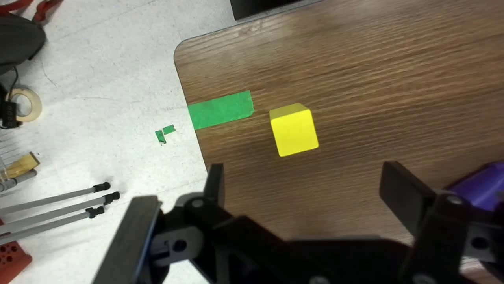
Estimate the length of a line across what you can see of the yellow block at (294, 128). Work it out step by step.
Real size ≈ 2.9 cm
Opposite edges: (273, 134), (313, 123)
Apparent size = √((313 − 273)² + (134 − 123)²) = 41 px
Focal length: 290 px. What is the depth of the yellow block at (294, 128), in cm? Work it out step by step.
Distance = focal length × real size / apparent size = 290 × 2.9 / 41 = 20.5 cm
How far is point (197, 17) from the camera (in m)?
0.88
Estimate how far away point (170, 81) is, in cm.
92.3
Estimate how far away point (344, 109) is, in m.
0.27
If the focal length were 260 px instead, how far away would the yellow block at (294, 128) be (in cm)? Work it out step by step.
Distance = focal length × real size / apparent size = 260 × 2.9 / 41 = 18.4 cm
